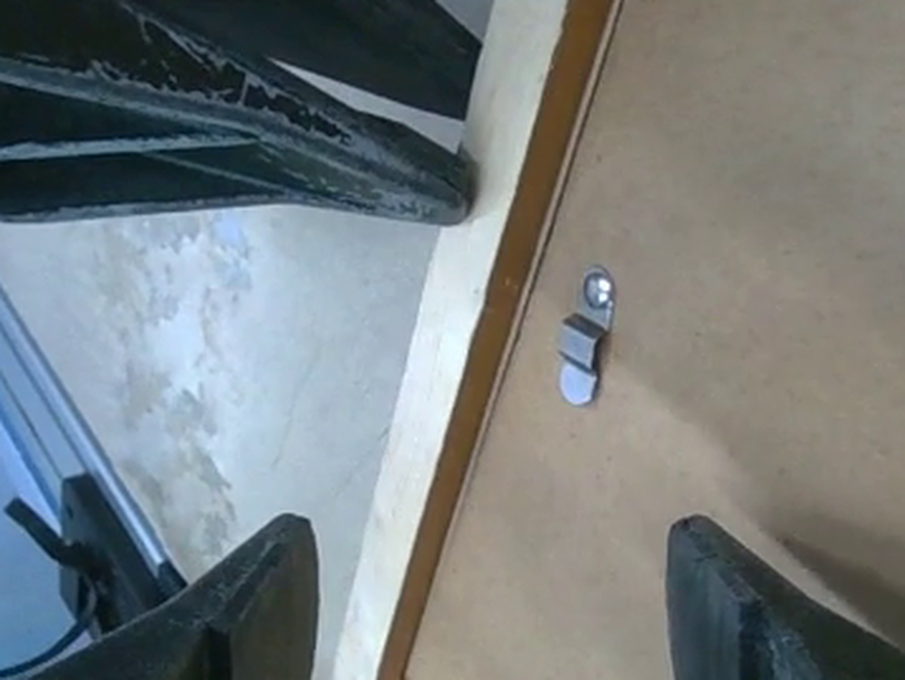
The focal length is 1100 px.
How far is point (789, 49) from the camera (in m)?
0.134
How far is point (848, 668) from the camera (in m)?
0.091
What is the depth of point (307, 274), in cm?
26.2
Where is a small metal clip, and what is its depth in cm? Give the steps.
Location: (582, 329)
Opposite edges: (570, 401), (600, 265)
Span in pixels = sqrt((600 - 570)^2 + (401 - 265)^2) = 139 px
Physical span ≈ 2.3 cm
Distance = focal length * physical span / span in pixels = 1100 * 2.3 / 139 = 18.2 cm
